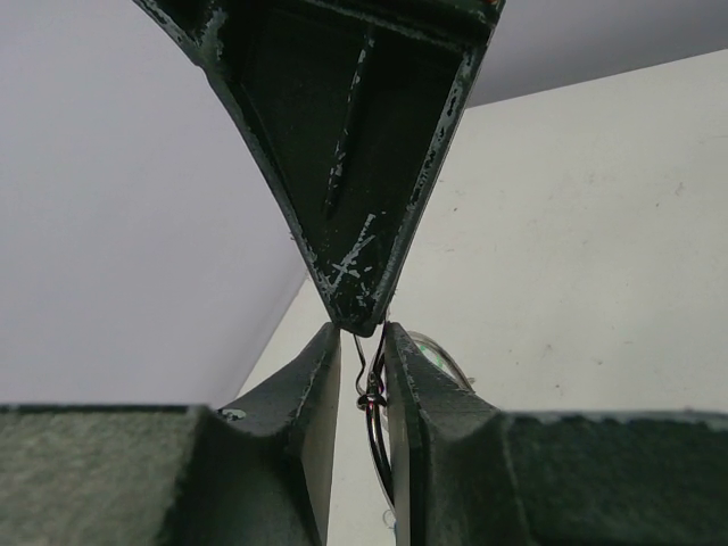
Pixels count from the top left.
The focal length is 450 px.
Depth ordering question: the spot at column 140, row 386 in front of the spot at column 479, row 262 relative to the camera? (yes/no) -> No
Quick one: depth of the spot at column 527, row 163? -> Around 60.3 cm.
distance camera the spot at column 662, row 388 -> 35.8 cm from the camera.
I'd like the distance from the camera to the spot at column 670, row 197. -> Somewhere near 44.4 cm.
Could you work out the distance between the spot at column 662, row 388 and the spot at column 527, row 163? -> Straight line: 34.7 cm.
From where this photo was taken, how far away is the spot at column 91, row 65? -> That's 59.0 cm.
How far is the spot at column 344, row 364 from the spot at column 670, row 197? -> 42.6 cm or so.
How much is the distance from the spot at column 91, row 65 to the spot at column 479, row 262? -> Roughly 57.5 cm.
